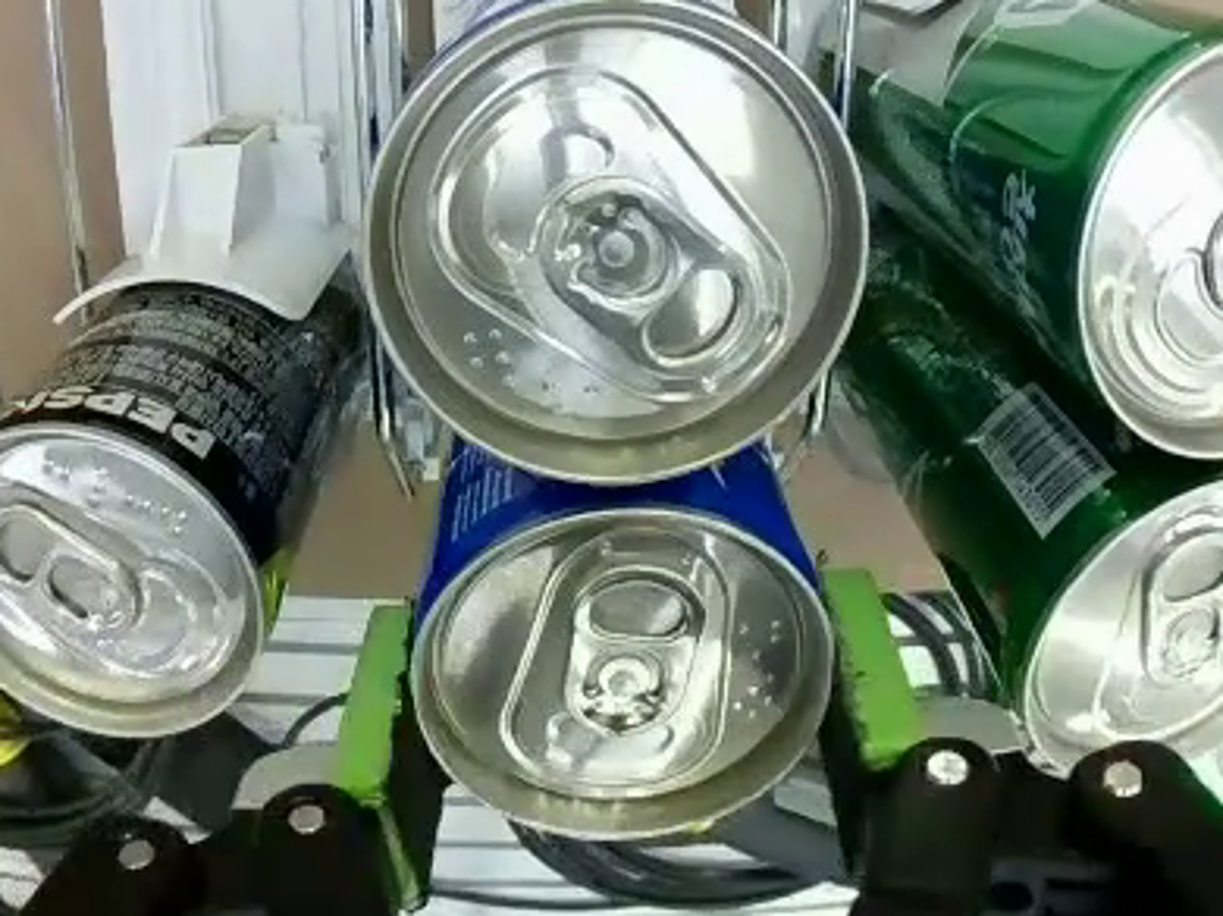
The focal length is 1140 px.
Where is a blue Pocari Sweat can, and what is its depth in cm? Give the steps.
Location: (619, 641)
Edge pixels: (415, 638), (829, 643)
Apparent size = sqrt((829 - 415)^2 + (643 - 638)^2) = 414 px
Physical size: about 4.8 cm
Depth = focal length * physical size / apparent size = 1140 * 4.8 / 414 = 13.2 cm
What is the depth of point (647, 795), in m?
0.13
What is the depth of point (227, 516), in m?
0.15
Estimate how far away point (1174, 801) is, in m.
0.10
